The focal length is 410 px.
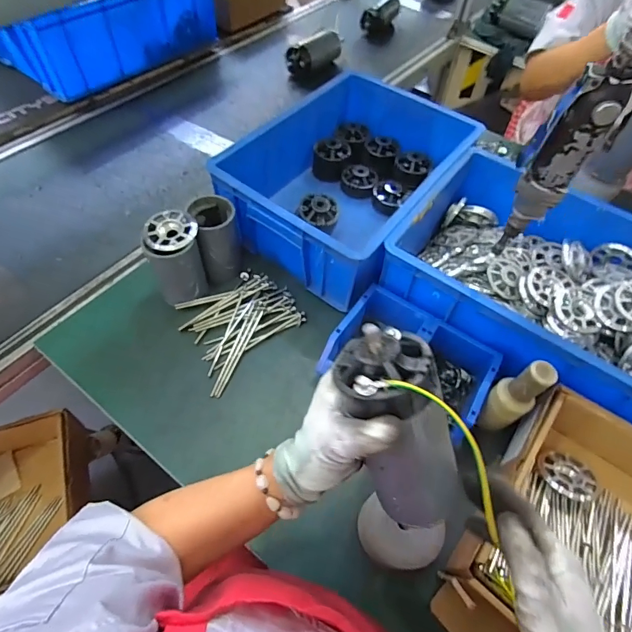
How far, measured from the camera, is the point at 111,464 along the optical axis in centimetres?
103.8

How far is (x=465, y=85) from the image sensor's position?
1389 millimetres

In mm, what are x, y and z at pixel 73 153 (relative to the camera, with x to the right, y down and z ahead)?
(-511, -343, 857)

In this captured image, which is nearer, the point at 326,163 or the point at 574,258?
the point at 574,258

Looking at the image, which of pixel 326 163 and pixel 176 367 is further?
pixel 326 163

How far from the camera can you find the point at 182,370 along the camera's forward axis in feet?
1.950

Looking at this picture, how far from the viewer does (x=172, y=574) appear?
32.8 centimetres

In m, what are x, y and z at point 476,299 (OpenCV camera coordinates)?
(0.207, -0.022, 0.527)

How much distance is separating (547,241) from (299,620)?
67.1 cm

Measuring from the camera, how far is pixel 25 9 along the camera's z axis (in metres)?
0.449

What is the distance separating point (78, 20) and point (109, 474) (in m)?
1.034

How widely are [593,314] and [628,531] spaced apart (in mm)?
285

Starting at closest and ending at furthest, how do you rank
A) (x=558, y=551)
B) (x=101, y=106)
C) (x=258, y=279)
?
(x=558, y=551)
(x=258, y=279)
(x=101, y=106)

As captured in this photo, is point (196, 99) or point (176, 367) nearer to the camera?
point (176, 367)

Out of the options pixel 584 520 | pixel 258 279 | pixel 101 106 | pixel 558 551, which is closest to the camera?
pixel 558 551

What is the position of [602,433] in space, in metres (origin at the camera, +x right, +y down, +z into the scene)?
(0.356, 0.146, 0.506)

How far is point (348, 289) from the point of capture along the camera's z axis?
0.620 meters

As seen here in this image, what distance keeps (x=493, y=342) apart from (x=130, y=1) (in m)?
1.042

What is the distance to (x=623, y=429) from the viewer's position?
485mm

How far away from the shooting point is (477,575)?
0.404 metres

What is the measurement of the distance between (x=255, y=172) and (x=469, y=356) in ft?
1.546

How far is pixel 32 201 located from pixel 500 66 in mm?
1336

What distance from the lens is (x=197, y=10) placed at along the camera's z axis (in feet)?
3.369
